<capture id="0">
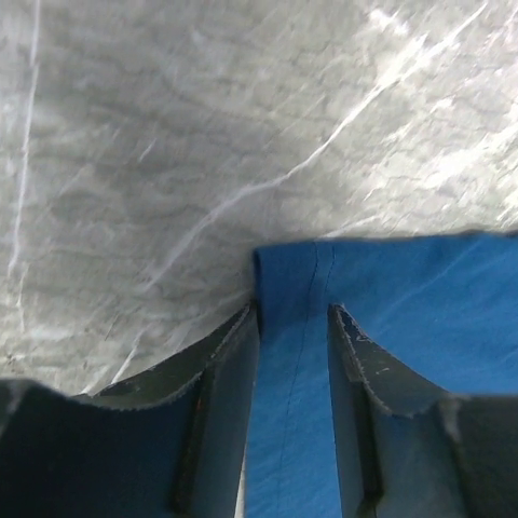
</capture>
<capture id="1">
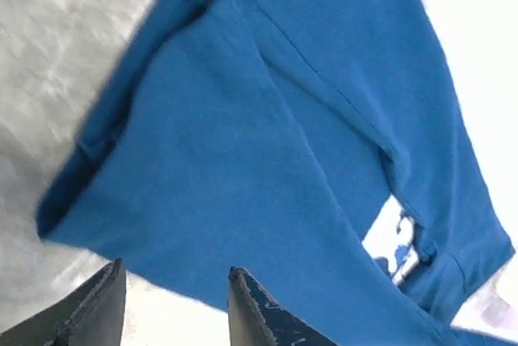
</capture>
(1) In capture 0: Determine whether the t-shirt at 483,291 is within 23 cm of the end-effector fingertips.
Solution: yes
